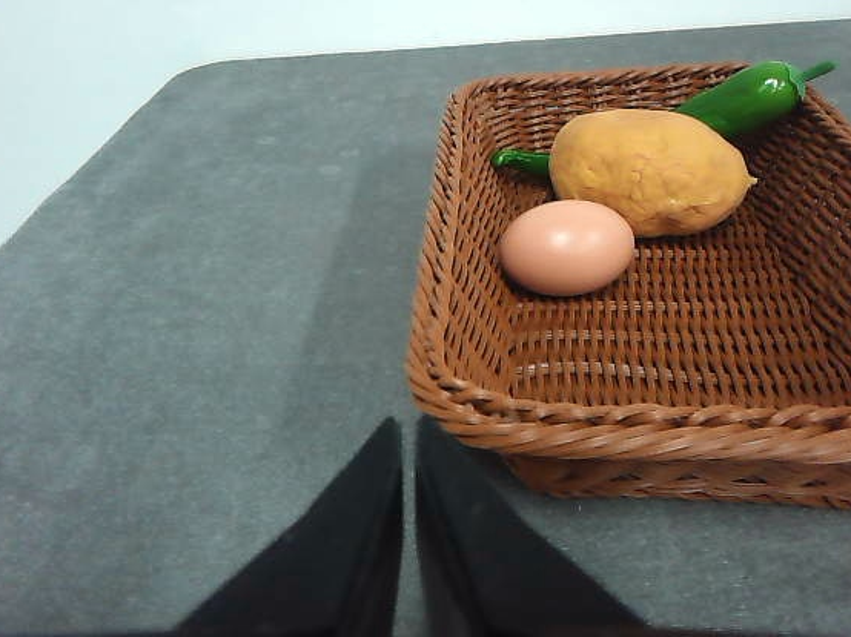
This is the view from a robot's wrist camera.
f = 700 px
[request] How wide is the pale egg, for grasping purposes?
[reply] 6.0cm
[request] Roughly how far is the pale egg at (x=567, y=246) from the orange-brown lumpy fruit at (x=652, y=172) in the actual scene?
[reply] 5.9cm
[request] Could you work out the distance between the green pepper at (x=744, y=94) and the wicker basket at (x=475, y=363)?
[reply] 22.0cm
